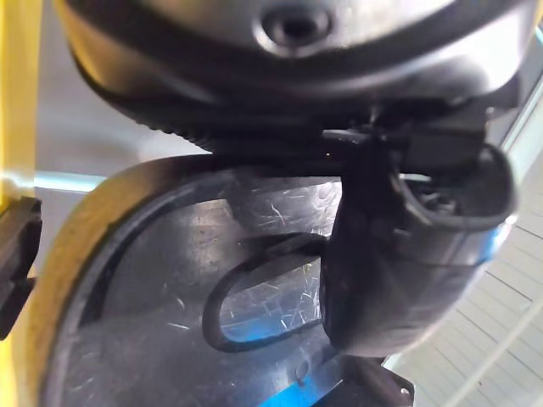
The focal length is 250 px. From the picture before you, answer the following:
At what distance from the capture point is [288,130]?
60mm

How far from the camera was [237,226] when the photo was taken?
0.266 ft

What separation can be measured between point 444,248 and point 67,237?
0.299ft

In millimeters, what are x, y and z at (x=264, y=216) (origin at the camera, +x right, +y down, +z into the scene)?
(-6, -1, 83)

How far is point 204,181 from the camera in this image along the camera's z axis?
0.070m

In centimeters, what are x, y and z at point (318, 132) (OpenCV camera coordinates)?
(0.9, -2.1, 6.2)

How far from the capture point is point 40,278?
69 millimetres

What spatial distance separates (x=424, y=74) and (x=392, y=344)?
69mm

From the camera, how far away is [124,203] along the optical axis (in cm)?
6.7

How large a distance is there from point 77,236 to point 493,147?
0.103 meters

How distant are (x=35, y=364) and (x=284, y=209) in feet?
0.264

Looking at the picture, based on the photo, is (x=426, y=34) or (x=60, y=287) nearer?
(x=426, y=34)

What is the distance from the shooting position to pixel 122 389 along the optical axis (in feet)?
0.271

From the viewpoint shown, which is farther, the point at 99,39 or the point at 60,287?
the point at 60,287

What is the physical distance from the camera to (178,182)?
6.8 cm

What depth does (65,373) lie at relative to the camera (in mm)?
69

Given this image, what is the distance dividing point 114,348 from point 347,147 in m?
0.089

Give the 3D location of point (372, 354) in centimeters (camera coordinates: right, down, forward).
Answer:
(2.8, 4.3, 8.1)

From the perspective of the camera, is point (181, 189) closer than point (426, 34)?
No

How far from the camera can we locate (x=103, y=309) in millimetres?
70

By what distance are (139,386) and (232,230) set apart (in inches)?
2.46
